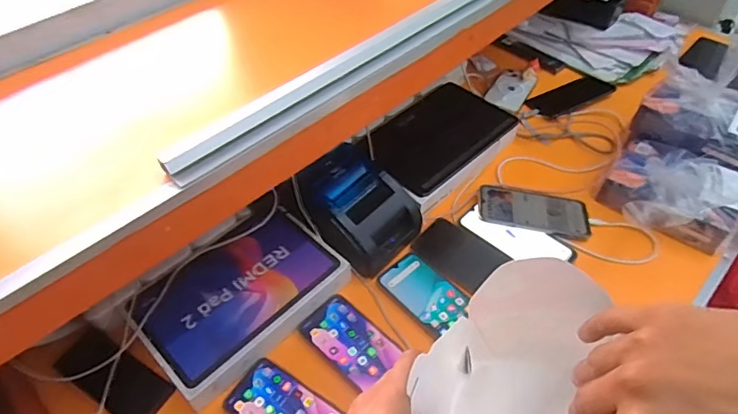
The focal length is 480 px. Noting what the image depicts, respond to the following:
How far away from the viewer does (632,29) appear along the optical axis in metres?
1.100

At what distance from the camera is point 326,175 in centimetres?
74.6

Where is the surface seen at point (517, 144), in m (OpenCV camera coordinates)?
(0.280, -0.118, 0.923)

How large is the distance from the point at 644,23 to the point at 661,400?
1.159 m

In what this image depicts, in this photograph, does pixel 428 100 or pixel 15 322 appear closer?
pixel 15 322

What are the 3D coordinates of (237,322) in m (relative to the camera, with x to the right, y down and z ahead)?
(-0.174, 0.153, 0.632)

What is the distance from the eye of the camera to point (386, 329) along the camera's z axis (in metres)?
0.657

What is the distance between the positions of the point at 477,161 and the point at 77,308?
63.1 centimetres

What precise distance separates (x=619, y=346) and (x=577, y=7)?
109.7 cm

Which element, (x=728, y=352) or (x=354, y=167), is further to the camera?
(x=354, y=167)

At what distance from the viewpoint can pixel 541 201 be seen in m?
0.791

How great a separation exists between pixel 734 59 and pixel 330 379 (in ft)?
2.404

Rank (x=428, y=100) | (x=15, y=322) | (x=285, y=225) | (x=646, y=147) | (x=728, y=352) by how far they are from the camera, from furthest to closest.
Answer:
(x=428, y=100)
(x=646, y=147)
(x=285, y=225)
(x=15, y=322)
(x=728, y=352)

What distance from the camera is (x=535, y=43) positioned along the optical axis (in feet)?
3.702

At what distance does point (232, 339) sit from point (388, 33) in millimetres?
434

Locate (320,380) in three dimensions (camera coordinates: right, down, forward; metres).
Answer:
(-0.062, 0.220, 0.610)

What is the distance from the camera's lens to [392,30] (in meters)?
0.603

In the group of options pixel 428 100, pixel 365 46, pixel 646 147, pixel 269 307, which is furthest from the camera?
pixel 428 100

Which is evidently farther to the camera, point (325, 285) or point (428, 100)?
point (428, 100)

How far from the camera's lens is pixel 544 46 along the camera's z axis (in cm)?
112.0

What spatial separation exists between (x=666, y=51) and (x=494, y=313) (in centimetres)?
100.9

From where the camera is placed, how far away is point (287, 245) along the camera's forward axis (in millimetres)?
707

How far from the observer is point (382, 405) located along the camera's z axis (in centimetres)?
28.2
